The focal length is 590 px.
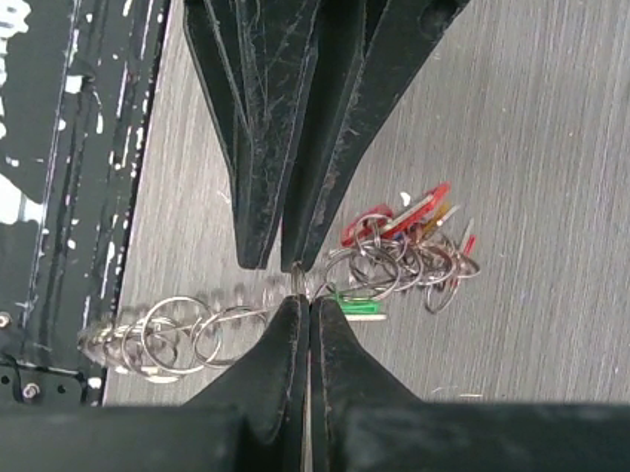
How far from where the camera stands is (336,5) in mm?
144

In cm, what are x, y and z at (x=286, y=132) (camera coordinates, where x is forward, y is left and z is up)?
(13.2, 0.7, 2.3)

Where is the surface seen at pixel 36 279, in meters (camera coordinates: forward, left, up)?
(0.418, 0.200, -0.031)

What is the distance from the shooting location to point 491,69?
1.393 ft

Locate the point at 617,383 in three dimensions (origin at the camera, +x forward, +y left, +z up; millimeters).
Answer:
(432, -227, -111)

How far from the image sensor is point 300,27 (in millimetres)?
119

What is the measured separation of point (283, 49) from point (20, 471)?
10.3 centimetres

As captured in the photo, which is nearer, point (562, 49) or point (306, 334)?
point (306, 334)

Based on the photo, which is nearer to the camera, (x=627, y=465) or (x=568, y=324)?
(x=627, y=465)

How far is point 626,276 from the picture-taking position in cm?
43.0

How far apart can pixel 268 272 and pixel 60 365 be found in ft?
0.541

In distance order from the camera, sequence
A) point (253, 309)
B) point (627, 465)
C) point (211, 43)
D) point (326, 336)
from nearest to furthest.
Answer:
1. point (627, 465)
2. point (326, 336)
3. point (211, 43)
4. point (253, 309)

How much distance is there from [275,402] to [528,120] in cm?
39.6

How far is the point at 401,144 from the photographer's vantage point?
1.391 feet

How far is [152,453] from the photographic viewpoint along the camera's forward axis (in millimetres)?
33

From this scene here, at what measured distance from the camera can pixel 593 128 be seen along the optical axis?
0.427m

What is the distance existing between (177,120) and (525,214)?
0.859 feet

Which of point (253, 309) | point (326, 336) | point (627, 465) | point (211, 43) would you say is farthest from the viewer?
point (253, 309)

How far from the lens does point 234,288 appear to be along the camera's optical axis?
1.387 feet

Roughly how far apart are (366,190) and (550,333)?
0.568 ft

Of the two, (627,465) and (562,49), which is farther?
(562,49)

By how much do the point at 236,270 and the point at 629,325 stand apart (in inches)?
11.59

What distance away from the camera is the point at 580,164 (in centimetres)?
42.8
